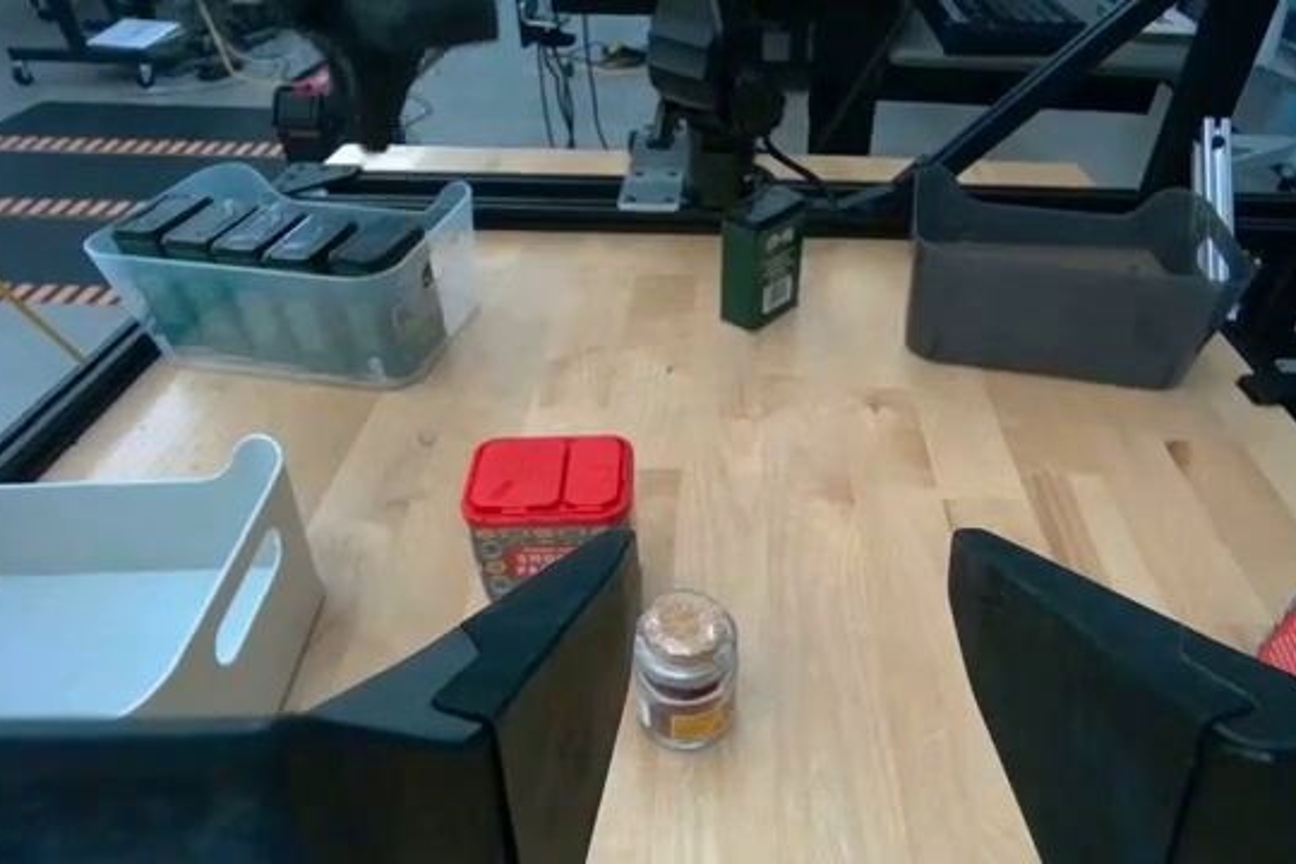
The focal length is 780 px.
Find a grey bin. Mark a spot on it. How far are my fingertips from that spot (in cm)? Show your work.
Where the fingertips would meet: pixel (791, 574), depth ≈ 11.0 cm
Grey bin: pixel (1074, 296), depth ≈ 46.2 cm
Forward = object depth − fingertip depth = 46.2 − 11.0 = 35.2 cm
Right of the fingertips ≈ 20.2 cm
Down from the fingertips ≈ -10.4 cm
Straight-line distance = √(forward² + right² + down²) = √(35.2² + 20.2² + (-10.4)²) = 41.9 cm
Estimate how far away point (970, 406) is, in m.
0.48
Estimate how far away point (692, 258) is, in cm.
61.3
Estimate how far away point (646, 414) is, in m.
0.47
